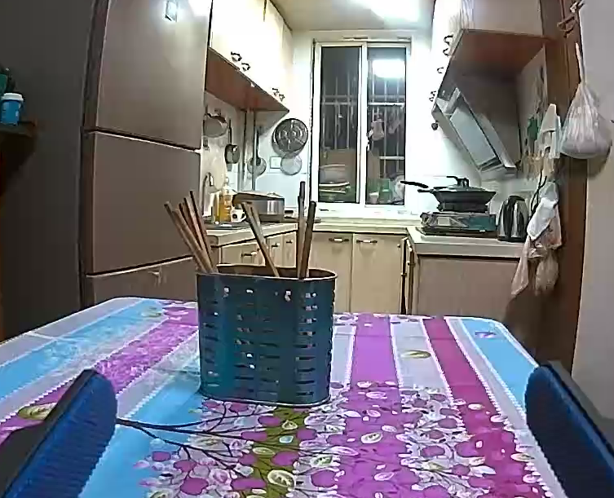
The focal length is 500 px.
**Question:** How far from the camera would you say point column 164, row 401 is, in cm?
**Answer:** 51.4

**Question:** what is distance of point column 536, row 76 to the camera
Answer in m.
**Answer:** 2.006

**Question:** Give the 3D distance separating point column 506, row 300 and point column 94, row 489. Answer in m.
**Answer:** 1.804

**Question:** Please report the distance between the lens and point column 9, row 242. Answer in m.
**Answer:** 1.201

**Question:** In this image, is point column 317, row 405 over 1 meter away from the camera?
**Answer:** no

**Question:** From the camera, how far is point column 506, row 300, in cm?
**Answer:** 186.3

